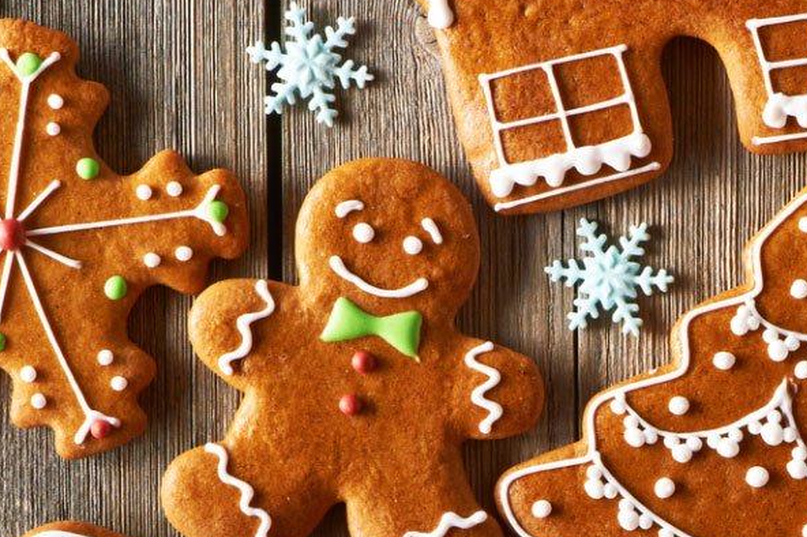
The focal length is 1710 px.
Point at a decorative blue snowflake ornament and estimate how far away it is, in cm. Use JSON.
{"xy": [608, 277], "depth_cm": 39.8}
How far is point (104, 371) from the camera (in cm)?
39.1
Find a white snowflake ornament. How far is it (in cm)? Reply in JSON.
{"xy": [310, 66], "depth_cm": 39.9}
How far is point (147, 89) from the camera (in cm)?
40.2
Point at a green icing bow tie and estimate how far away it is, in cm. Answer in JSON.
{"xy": [375, 327], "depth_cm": 38.8}
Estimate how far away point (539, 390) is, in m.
0.392
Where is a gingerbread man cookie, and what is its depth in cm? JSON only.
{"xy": [359, 391], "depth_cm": 39.0}
